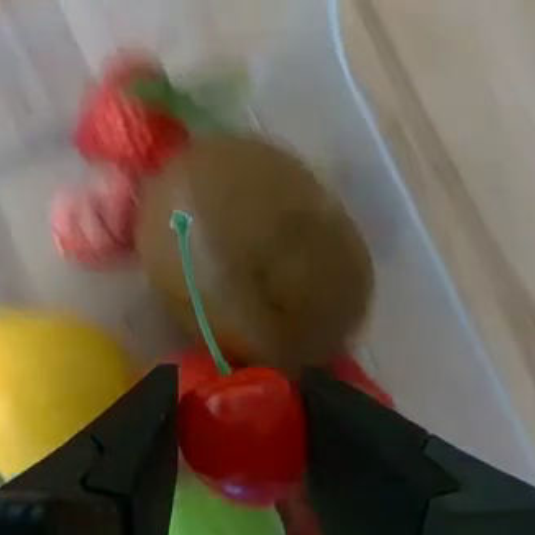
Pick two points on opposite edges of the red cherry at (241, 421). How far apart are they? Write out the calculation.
Real size: about 2.3 cm
Endpoints: (239, 372), (246, 503)
Apparent size = sqrt((246 - 239)^2 + (503 - 372)^2) = 131 px
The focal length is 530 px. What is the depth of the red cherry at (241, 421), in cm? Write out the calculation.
Depth = focal length * real size / apparent size = 530 * 2.3 / 131 = 9.3 cm
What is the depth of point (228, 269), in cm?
11.1
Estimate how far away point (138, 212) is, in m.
0.127
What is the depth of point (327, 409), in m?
0.087
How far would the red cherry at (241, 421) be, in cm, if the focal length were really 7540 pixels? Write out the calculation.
Depth = focal length * real size / apparent size = 7540 * 2.3 / 131 = 132.4 cm
